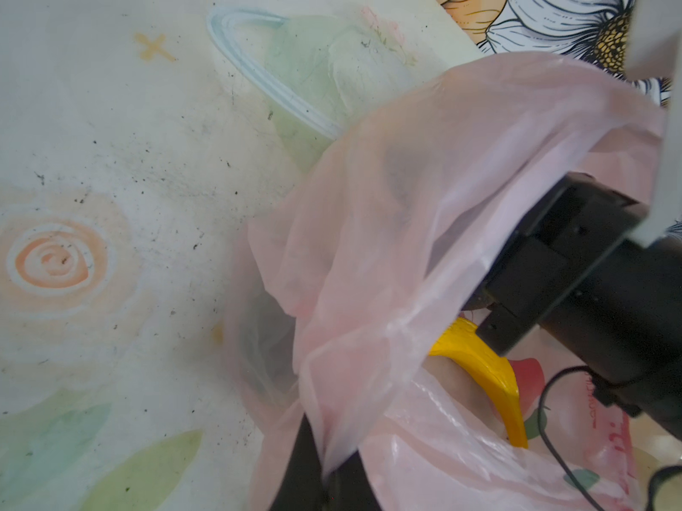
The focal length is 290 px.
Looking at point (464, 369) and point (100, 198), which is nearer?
point (100, 198)

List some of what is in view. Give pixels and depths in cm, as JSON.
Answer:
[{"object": "yellow banana", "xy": [489, 371], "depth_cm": 21.9}]

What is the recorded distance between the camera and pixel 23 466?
0.11 metres

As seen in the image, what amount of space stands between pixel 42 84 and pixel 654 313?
0.924 feet

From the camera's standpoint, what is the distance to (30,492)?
0.11m

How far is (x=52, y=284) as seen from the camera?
126mm

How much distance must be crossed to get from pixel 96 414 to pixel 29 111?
0.466ft

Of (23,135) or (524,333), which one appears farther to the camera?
(23,135)

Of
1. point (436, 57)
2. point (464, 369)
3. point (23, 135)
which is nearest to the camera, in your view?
point (23, 135)

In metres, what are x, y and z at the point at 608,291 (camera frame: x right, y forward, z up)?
(0.095, 0.109, -0.012)

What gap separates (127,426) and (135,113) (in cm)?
15.6

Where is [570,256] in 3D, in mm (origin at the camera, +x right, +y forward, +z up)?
(73, 96, 0)

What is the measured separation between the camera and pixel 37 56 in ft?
0.46

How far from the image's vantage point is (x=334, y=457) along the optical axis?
0.228 feet

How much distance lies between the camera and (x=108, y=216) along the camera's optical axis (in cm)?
14.2

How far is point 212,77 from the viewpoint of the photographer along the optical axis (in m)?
0.19

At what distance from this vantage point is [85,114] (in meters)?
0.15

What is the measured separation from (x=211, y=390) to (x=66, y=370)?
0.207 feet
